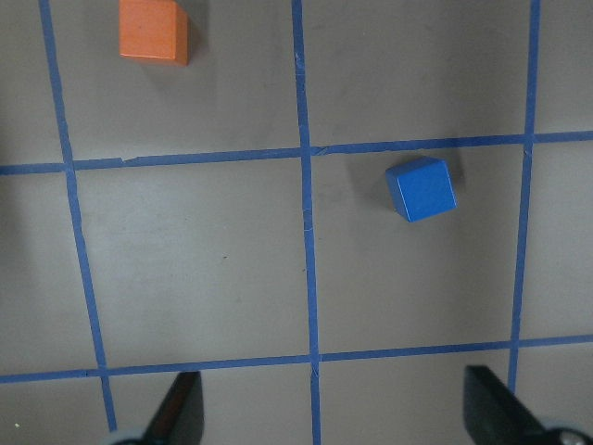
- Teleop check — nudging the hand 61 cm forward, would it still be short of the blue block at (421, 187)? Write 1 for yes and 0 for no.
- 0
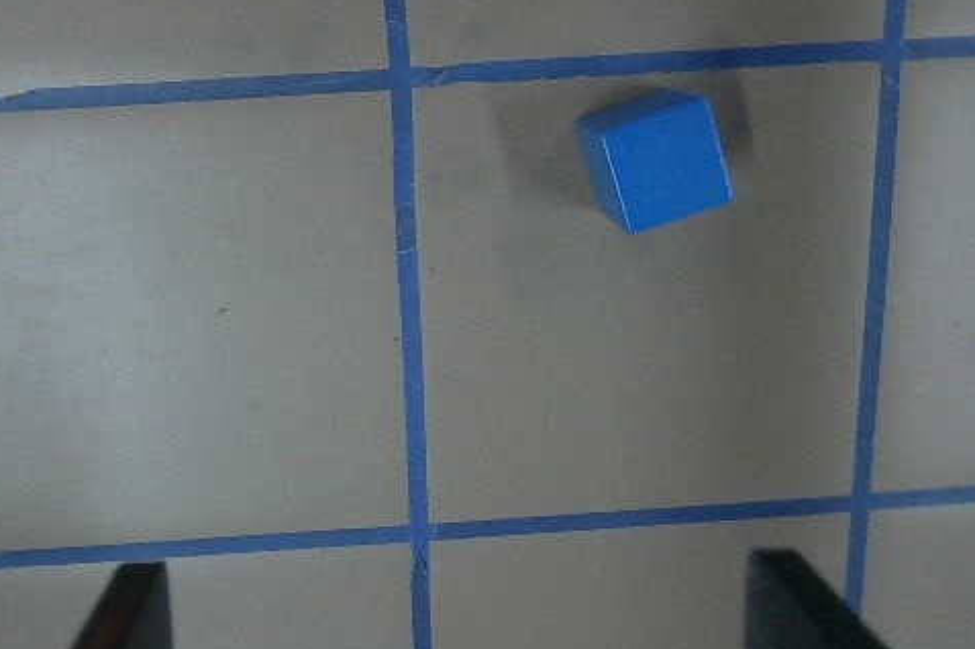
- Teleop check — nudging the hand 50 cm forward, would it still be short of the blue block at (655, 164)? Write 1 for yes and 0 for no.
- 0
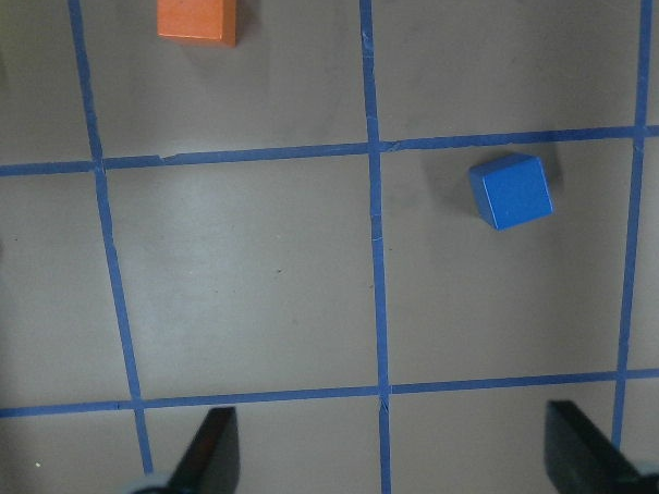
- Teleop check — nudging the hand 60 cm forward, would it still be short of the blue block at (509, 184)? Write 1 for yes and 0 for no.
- 0
